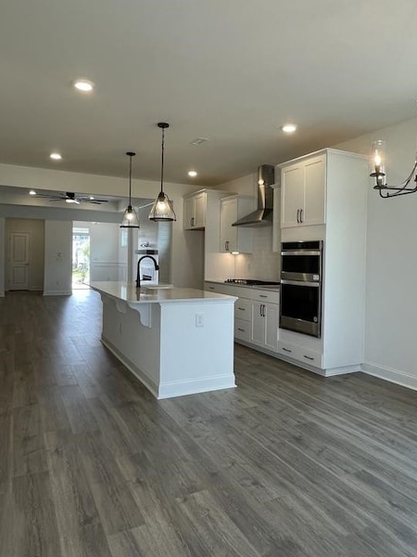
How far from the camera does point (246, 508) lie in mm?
2036

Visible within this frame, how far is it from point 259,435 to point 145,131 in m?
3.42

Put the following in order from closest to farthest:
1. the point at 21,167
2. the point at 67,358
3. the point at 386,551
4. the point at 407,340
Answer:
the point at 386,551
the point at 407,340
the point at 67,358
the point at 21,167

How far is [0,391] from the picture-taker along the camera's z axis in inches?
151

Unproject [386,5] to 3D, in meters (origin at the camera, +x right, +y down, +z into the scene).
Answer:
(1.00, -1.53, 2.05)

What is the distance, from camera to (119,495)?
7.13 ft

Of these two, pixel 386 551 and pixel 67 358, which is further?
pixel 67 358

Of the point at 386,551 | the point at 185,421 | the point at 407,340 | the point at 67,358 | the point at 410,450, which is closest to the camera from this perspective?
the point at 386,551

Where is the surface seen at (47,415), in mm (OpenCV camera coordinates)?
(-1278, 1089, 3270)

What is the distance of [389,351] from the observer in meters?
4.08

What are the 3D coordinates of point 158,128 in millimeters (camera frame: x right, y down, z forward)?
(-545, -1679, 4328)

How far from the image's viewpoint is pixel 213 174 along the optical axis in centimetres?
664

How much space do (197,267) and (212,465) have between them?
5497mm

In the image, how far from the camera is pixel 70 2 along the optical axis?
2.20 m

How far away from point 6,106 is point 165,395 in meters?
3.15

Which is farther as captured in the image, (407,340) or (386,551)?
(407,340)

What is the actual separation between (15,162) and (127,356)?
3768mm

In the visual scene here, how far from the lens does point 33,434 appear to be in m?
2.92

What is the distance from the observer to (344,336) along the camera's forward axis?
4271 mm

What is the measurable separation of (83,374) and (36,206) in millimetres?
8406

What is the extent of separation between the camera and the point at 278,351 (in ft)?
16.2

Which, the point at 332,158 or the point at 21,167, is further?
the point at 21,167

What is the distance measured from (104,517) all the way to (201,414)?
132cm
